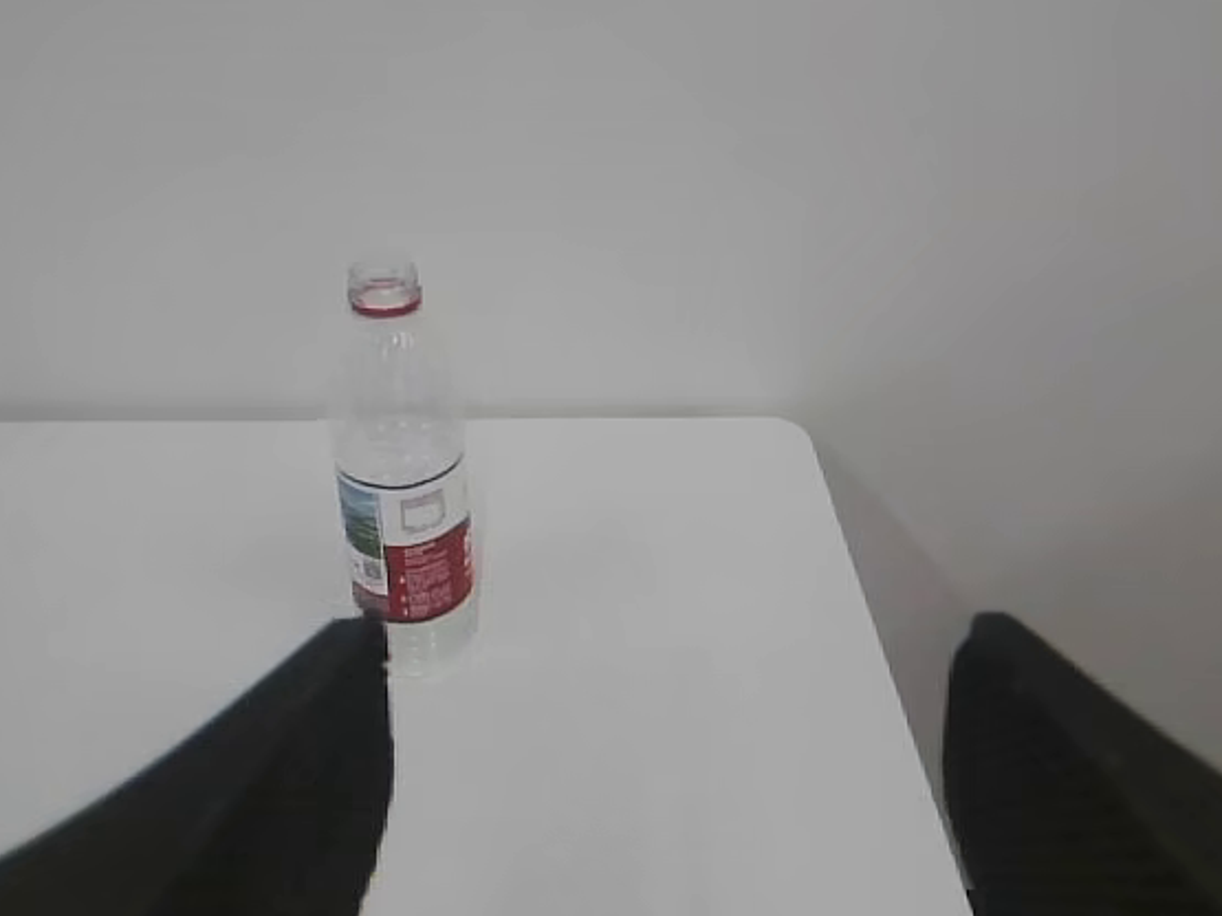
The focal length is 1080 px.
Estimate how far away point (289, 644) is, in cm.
58.5
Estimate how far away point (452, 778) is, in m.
0.52
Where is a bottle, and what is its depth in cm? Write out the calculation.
Pixel: (393, 410)
Edge pixels: (338, 475), (462, 458)
Size in the image = √((462 − 338)² + (475 − 458)²) = 125 px
Real size ≈ 5.7 cm
Depth = focal length × real size ÷ size in the image = 1080 × 5.7 ÷ 125 = 49.2 cm
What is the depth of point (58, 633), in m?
0.58
